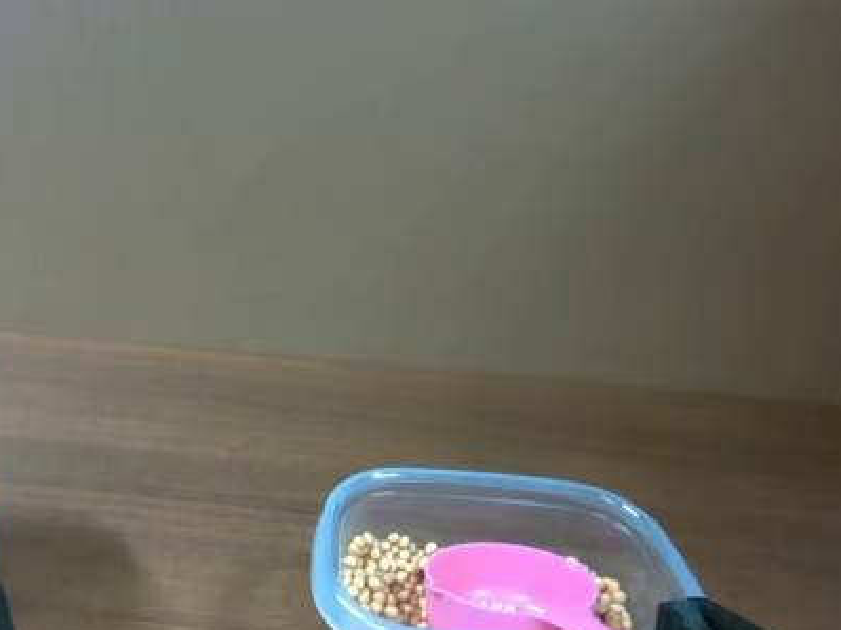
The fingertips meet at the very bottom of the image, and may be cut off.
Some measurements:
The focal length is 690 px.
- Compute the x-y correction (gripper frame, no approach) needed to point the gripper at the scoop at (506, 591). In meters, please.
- The in-plane displacement from the gripper axis to the scoop at (506, 591) amounts to 0.076 meters right and 0.155 meters down.
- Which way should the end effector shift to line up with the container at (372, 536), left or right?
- right
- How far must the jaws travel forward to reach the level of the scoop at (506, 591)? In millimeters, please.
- 181 millimeters forward.
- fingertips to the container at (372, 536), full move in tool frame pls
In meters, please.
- It's 0.013 meters right, 0.140 meters down and 0.203 meters forward in the gripper's frame.
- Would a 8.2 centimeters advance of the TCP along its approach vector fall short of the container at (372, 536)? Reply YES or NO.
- YES.
